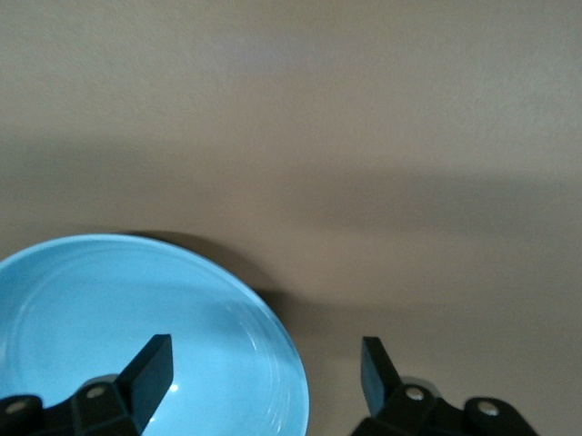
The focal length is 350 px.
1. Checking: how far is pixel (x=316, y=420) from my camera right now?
8.9 inches
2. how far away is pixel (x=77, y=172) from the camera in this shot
7.2 inches
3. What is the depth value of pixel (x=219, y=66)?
6.6 inches
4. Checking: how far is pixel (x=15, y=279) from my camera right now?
7.3 inches
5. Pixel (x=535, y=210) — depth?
7.3 inches
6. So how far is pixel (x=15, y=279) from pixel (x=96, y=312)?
1.7 inches
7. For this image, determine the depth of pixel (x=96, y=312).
7.9 inches
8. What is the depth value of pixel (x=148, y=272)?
7.6 inches
